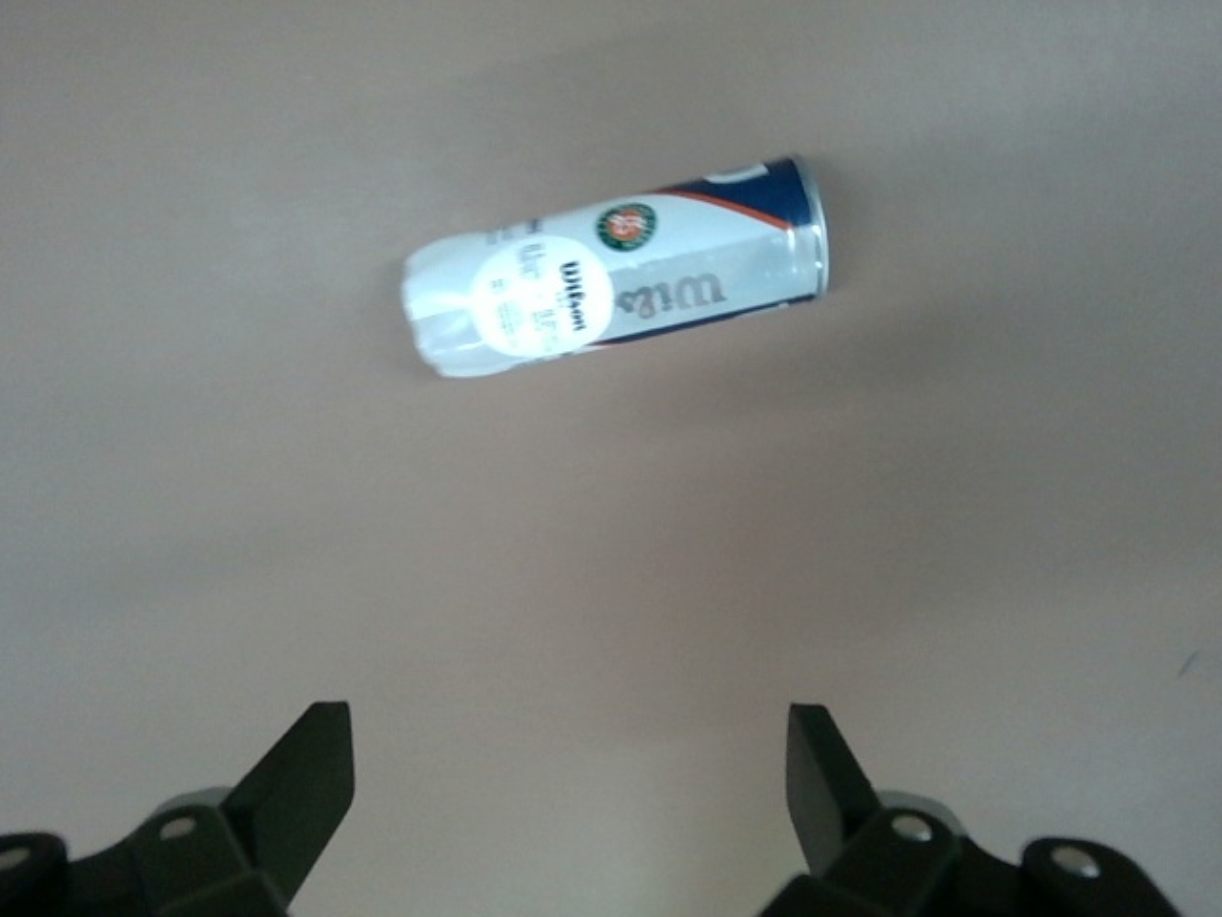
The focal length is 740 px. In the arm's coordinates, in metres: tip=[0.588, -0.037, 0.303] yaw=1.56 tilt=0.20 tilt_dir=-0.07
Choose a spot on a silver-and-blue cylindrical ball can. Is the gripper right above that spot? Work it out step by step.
Silver-and-blue cylindrical ball can: pixel (615, 276)
Going straight down, the gripper lands at: (605, 423)
Gap right in the picture ≈ 0.010 m
Gap up in the picture ≈ 0.092 m
Picture right, in the arm's axes = (cos(yaw), sin(yaw)) = (cos(1.56), sin(1.56)) = (0.011, 1.000)
Picture up, in the arm's axes = (-sin(yaw), cos(yaw)) = (-1.000, 0.011)
Move = gap right × picture right + gap up × picture up = 0.010 × (0.011, 1.000) + 0.092 × (-1.000, 0.011) = (-0.092, 0.011) m
Target = tip + move = (0.588, -0.037) + (-0.092, 0.011) = (0.496, -0.026) m
Length of the move = √((-0.092)² + 0.011²) = 0.093 m
Lined up (within 0.02 m)? 0.093 ≥ 0.02, so no
